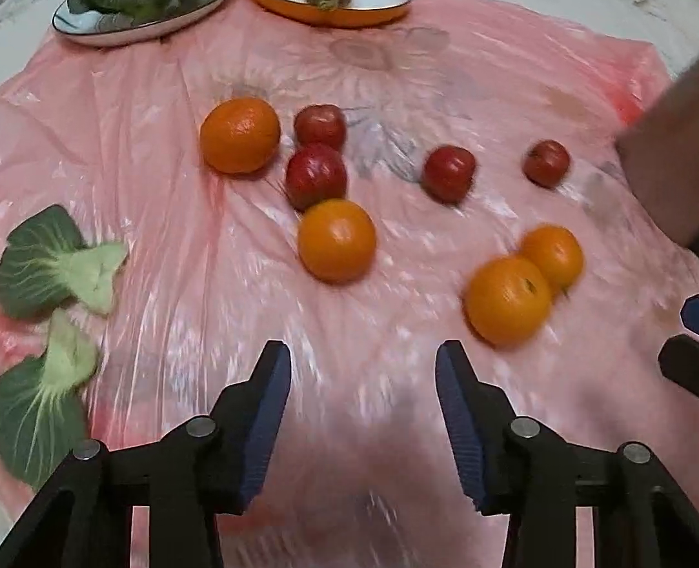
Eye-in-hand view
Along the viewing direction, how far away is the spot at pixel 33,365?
13.5 centimeters
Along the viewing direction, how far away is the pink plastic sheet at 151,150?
19.4 centimeters
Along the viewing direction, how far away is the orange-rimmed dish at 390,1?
31.2 centimeters
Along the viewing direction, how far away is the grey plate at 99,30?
22.9 centimeters
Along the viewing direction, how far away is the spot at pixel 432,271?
19.9 centimeters
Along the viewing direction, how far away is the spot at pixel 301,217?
20.1 centimeters
